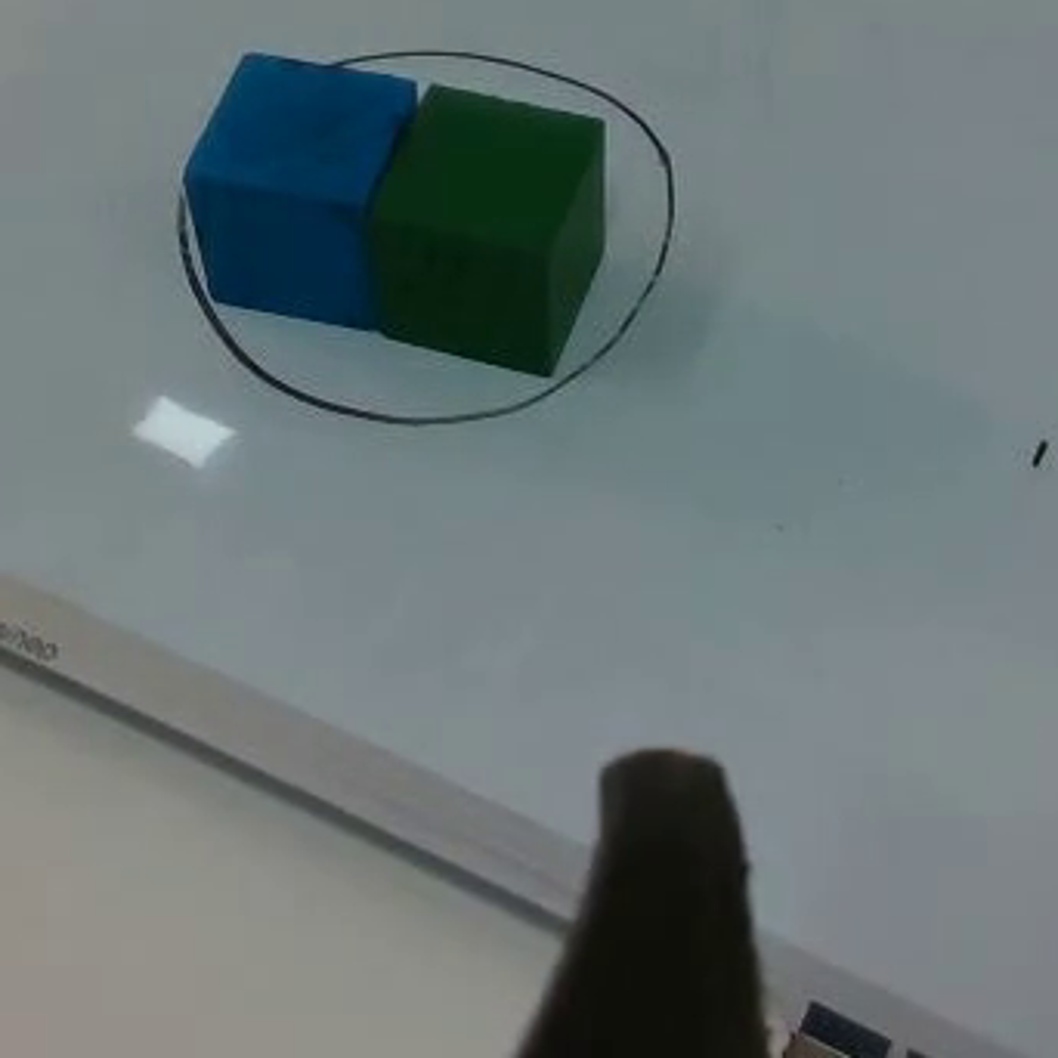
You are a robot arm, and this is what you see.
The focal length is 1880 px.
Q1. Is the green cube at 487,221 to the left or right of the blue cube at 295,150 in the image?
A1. right

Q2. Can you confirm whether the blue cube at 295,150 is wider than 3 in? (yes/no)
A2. no

